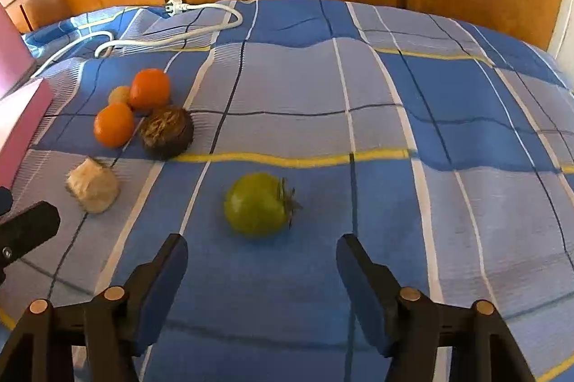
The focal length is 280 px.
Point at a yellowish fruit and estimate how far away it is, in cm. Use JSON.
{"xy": [120, 95], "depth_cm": 21.9}
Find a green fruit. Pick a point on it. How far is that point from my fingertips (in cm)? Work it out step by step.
Where the fingertips would meet: at (263, 239), depth ≈ 12.9 cm
Green fruit: at (258, 203), depth ≈ 12.6 cm
Ahead = object depth - fingertip depth = 12.6 - 12.9 = -0.3 cm
Right of the fingertips ≈ -0.2 cm
Down from the fingertips ≈ -1.8 cm
Total distance = √(ahead² + right² + down²) = √((-0.3)² + (-0.2)² + (-1.8)²) = 1.8 cm
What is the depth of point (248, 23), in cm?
31.4
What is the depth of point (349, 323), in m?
0.104
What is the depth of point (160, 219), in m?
0.154
